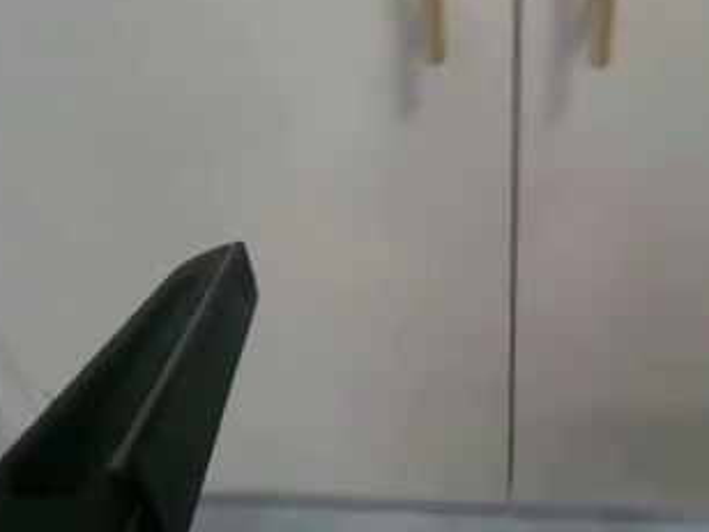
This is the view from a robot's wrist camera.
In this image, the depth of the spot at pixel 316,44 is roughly 0.40 metres.
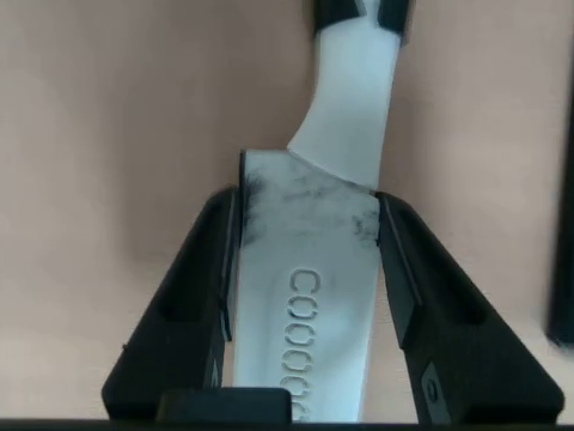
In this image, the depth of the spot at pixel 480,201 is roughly 0.16 metres.
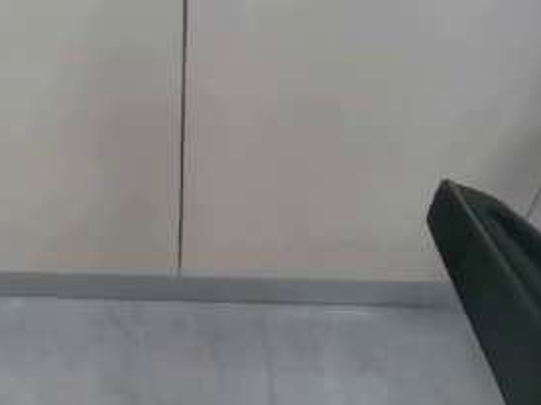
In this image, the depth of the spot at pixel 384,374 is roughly 0.95 metres.
